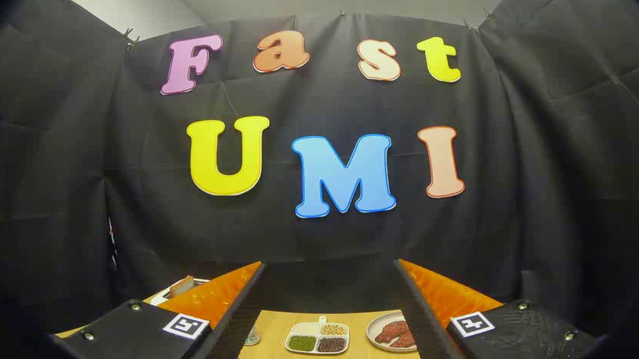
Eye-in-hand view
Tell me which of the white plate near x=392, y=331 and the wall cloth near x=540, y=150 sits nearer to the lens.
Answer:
the white plate
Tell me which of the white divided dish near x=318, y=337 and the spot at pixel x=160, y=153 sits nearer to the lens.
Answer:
the white divided dish near x=318, y=337
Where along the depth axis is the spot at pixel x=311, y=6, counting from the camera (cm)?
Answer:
around 152.6 centimetres
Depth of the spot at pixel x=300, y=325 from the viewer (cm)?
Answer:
around 58.7 centimetres
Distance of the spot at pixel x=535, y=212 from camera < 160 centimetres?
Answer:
yes
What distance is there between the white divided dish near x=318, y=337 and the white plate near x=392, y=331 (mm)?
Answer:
around 190 millimetres
